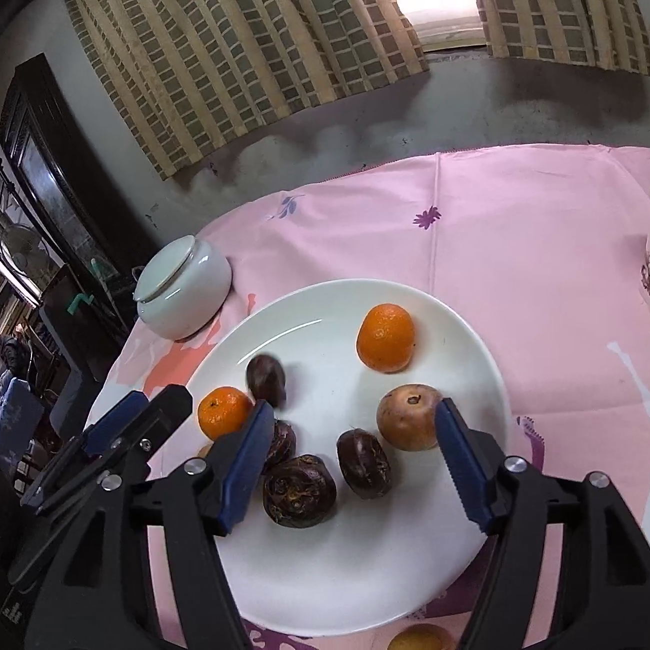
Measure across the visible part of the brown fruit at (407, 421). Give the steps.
True span ≈ 3.9 cm
Edges: (404, 451), (412, 383)
Apparent span = √((412 - 404)² + (451 - 383)²) = 68 px
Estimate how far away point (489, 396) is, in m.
0.153
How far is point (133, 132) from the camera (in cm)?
67.5
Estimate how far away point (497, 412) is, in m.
0.145
